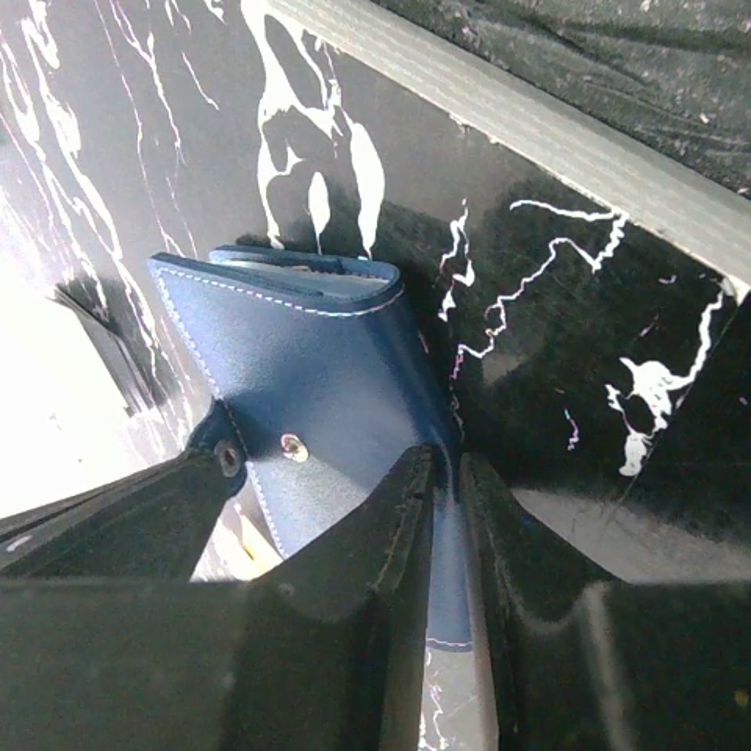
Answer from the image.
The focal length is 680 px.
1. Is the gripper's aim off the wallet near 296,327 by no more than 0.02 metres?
no
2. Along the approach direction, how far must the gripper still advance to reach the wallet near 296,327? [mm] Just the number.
14
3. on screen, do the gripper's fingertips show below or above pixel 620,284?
below
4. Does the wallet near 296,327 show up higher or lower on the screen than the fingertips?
higher
